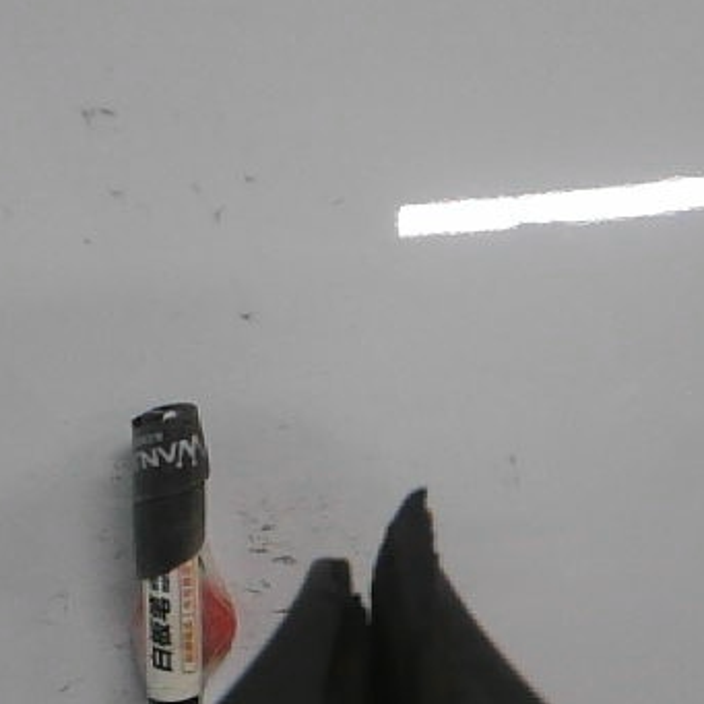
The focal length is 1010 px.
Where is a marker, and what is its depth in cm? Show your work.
Position in the image: (168, 444)
Endpoints: (140, 582), (202, 581)
Span in pixels = sqrt((202 - 140)**2 + (582 - 581)**2) = 62 px
Actual span ~ 1.7 cm
Depth = focal length * actual span / span in pixels = 1010 * 1.7 / 62 = 27.7 cm
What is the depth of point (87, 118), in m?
0.290
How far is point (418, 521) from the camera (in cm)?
11.8
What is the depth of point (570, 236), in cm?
29.9
